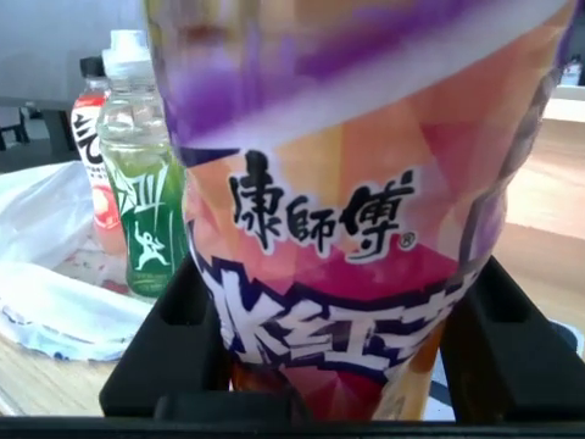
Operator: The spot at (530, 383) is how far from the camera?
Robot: Roughly 6.7 cm
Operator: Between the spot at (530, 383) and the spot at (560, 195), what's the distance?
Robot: Roughly 48.1 cm
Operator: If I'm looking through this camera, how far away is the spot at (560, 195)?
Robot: Roughly 46.1 cm
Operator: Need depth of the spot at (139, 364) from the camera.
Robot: Roughly 7.4 cm
